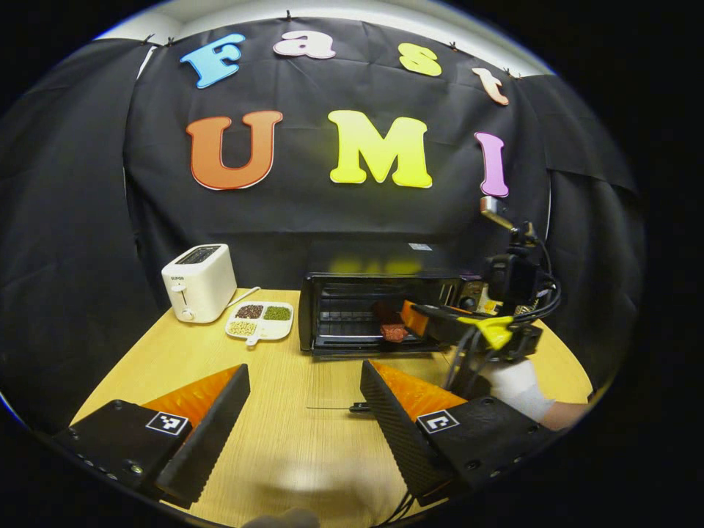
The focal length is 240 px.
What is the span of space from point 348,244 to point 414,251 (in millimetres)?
155

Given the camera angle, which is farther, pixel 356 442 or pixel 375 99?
pixel 375 99

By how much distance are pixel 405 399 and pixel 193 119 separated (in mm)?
904

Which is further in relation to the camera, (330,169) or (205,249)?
(330,169)

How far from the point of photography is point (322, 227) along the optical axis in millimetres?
725

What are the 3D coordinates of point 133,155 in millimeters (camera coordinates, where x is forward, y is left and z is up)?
(437, 697, 439)

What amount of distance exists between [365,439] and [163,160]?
964 mm

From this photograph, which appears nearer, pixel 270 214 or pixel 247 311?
pixel 247 311

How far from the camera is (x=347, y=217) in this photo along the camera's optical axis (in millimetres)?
735

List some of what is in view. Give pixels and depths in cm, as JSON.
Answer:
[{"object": "electric oven", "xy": [378, 312], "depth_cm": 51.0}, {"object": "divided dish", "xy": [260, 320], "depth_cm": 50.6}, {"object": "white toaster", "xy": [198, 282], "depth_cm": 43.2}]

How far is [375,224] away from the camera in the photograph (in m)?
0.76

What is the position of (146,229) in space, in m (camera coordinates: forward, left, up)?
(0.568, 0.697, 0.148)

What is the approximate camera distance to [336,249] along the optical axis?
1.654ft

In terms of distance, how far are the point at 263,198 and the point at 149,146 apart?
47.8 centimetres

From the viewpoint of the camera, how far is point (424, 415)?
0.07m

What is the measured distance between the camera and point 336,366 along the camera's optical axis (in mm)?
417

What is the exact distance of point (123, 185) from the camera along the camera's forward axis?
442 mm

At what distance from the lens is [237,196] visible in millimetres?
637
